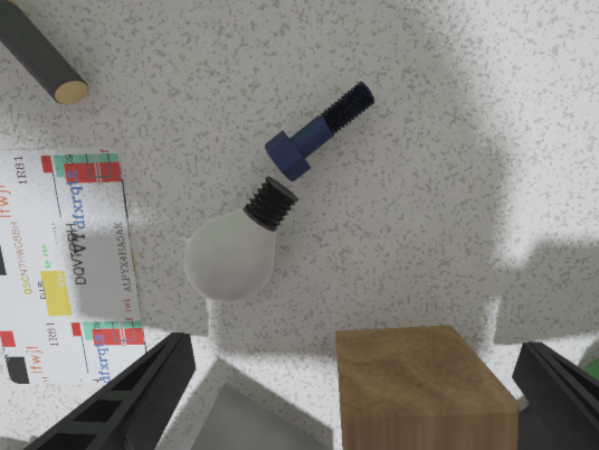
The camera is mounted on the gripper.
Prompt: Which sits closer to the camera, the battery @ column 21, row 37 or the cube @ column 424, row 420, in this frame?
Response: the cube

Prompt: Between the card @ column 57, row 261 and the bulb @ column 238, row 246, which is further from where the shot was taken?
Response: the card

Prompt: Please determine how far apart the spot at pixel column 549, row 228 and the bolt @ column 316, row 132 are.
Response: approximately 8.5 centimeters

